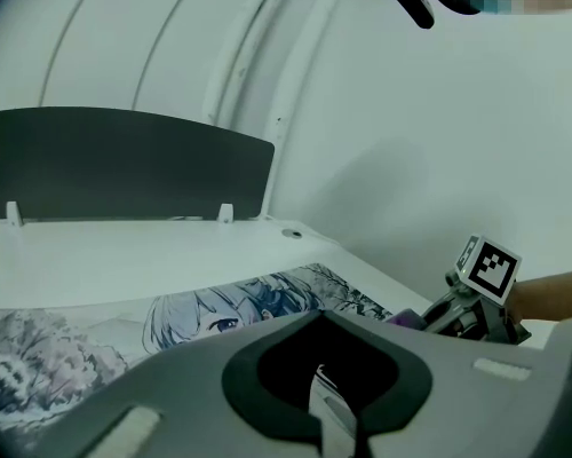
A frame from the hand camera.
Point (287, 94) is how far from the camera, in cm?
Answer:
47 cm
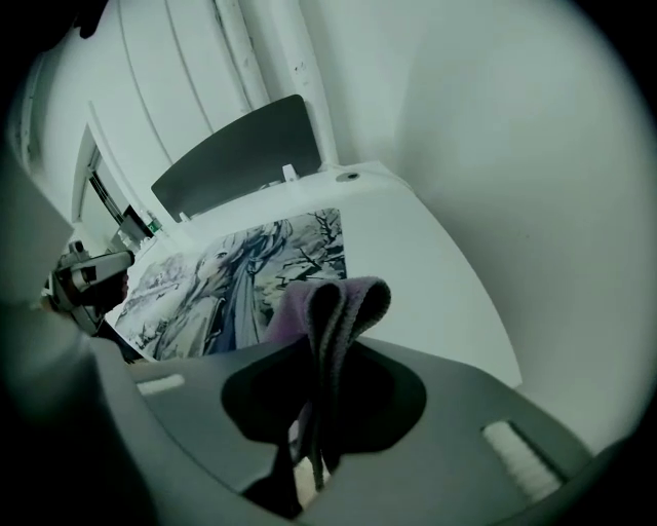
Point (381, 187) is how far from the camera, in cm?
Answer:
32 cm
